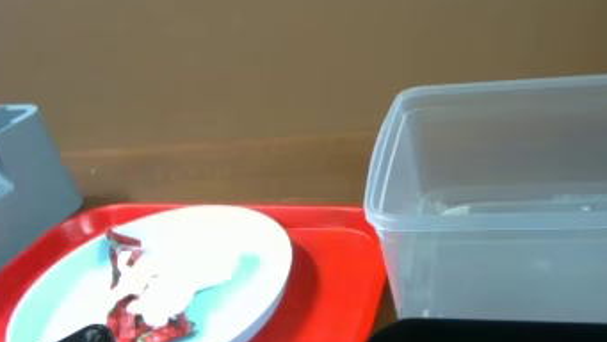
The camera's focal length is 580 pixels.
For the spot at <305, 63> versus the spot at <527, 319>, closer to the camera is the spot at <527, 319>.
The distance from the camera to the spot at <148, 335> is 38 centimeters.
In this image, the depth of the spot at <344, 111> is roughly 63 centimeters.
Relative to the camera, the spot at <364, 52> sits at a depth of 60 centimeters.
The range from the camera to the spot at <600, 330> is 27 centimeters.
Going straight from the spot at <305, 63> to the spot at <515, 266> covers 39 centimeters.
The distance from the camera to the spot at <515, 266> is 28 centimeters.
